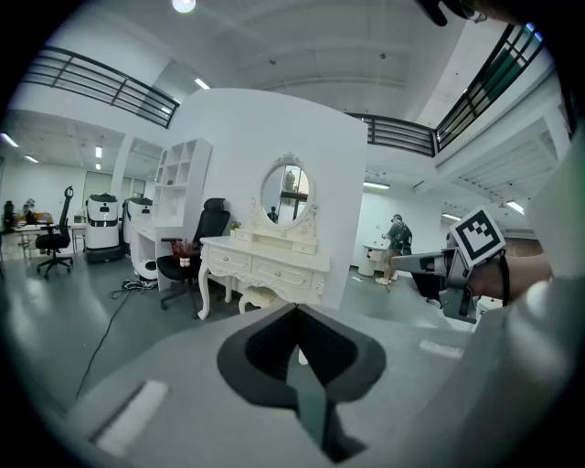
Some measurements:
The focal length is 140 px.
How much distance lies between point (377, 176) and point (409, 302), point to point? Measure in cm. Just the number. -> 290
Checking: how far is point (414, 228) from the black office chair at (203, 233)? Measure in cm. Just the number. -> 454
the camera and the white partition wall at (266, 138) more than 80cm apart? Reply YES or NO. -> YES
What's the camera depth reading for the black office chair at (203, 233)? Measure in cm. Just the number. -> 140
Guess how far point (377, 176) is from the lens. Measure in cm. Just the number. -> 299
In terms of depth, which comes first from the camera: point (414, 228) or point (279, 179)? -> point (279, 179)
What's the camera-distance offset of point (398, 203) beyond point (409, 302)? Measure in cm. Just the number. -> 110
How far does point (243, 228) lie from the point of view of this shot? Measure in cm. Just the number. -> 131
